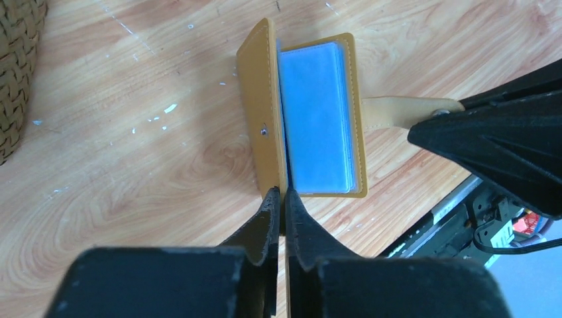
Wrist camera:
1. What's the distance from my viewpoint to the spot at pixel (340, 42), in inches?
around 6.6 inches
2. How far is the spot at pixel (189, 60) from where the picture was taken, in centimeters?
around 18.6 centimeters
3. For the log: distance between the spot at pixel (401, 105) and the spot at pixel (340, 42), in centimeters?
around 5.2 centimeters
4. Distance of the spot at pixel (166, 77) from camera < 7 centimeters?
nope
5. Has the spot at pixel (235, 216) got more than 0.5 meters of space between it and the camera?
nope
